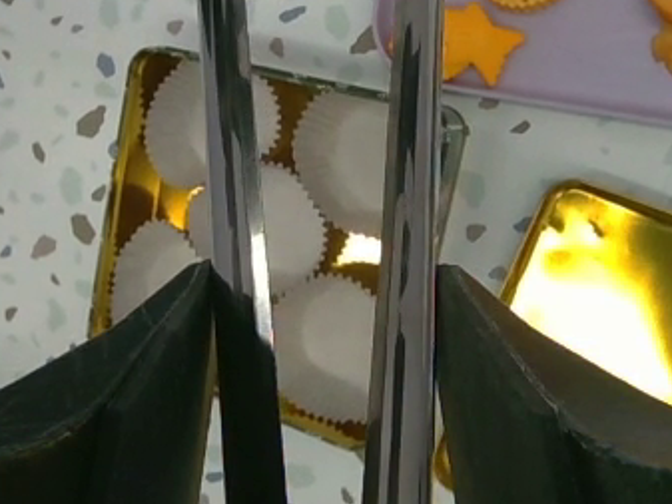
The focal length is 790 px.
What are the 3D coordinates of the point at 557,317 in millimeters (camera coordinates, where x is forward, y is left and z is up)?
(389, -109, -32)

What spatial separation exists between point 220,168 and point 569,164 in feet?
0.935

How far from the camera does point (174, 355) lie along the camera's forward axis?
105 millimetres

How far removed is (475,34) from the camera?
36.9cm

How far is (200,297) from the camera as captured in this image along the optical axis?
0.126 m

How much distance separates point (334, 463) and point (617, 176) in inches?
8.63

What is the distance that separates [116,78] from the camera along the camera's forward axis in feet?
1.523

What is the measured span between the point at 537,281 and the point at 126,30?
27.6 cm

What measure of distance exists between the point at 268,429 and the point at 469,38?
285 mm

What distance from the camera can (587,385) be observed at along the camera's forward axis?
0.089 m

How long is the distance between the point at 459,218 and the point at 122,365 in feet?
1.058

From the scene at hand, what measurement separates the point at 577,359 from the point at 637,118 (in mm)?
288

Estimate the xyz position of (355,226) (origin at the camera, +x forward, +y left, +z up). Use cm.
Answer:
(39.3, -1.0, 1.3)

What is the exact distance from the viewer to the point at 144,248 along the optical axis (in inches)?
17.10

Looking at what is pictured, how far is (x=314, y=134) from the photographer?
0.392 m

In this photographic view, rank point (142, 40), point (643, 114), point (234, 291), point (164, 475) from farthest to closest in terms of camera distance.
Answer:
point (142, 40), point (643, 114), point (234, 291), point (164, 475)

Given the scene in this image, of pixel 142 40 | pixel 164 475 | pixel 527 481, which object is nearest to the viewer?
pixel 527 481

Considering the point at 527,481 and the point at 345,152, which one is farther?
the point at 345,152

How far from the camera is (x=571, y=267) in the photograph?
0.383 metres

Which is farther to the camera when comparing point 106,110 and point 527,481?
point 106,110

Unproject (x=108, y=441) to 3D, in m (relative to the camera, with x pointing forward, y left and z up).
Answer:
(0.076, 0.022, -0.018)

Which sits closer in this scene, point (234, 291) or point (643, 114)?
point (234, 291)

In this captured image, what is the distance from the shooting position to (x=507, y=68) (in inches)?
14.92
